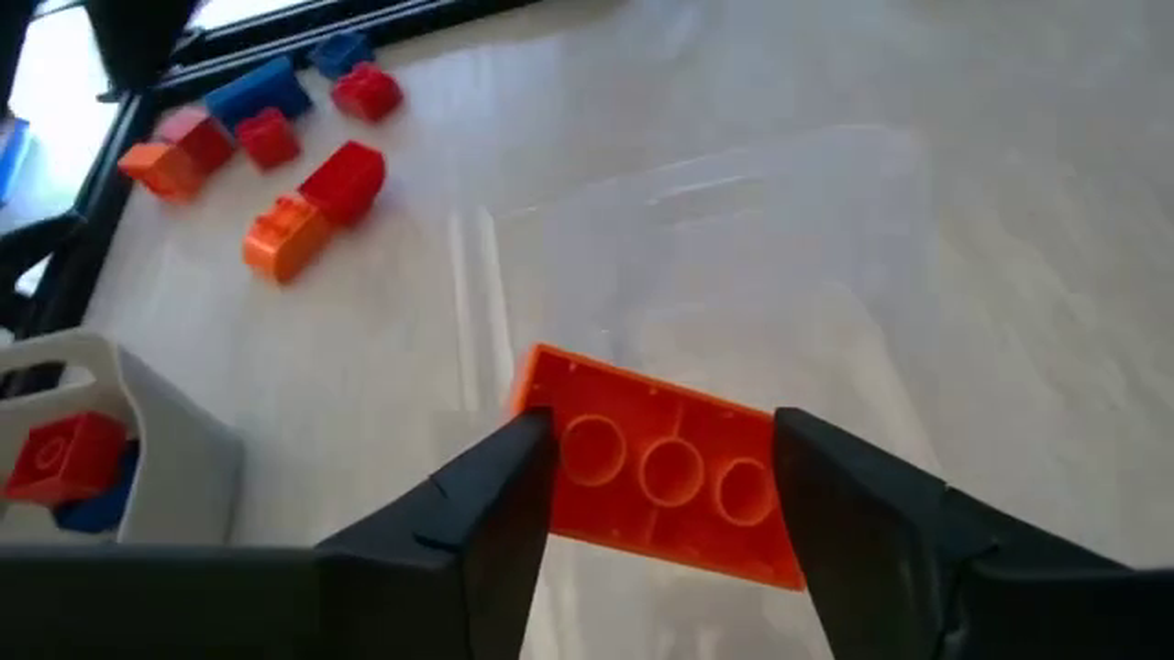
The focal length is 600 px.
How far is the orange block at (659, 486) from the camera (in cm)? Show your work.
Actual size ~ 3.1 cm
Edge pixels: (639, 553), (688, 391)
Size in pixels = sqrt((688 - 639)**2 + (553 - 391)**2) = 169 px
Distance from the camera = focal length * actual size / size in pixels = 600 * 3.1 / 169 = 11.0 cm
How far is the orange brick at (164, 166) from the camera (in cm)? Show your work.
Actual size ~ 3.2 cm
Edge pixels: (150, 188), (177, 148)
Size in pixels = sqrt((177 - 150)**2 + (188 - 148)**2) = 48 px
Distance from the camera = focal length * actual size / size in pixels = 600 * 3.2 / 48 = 40.0 cm
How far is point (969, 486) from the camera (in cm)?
22.3
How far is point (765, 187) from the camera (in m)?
0.316
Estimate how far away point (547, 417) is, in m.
0.102
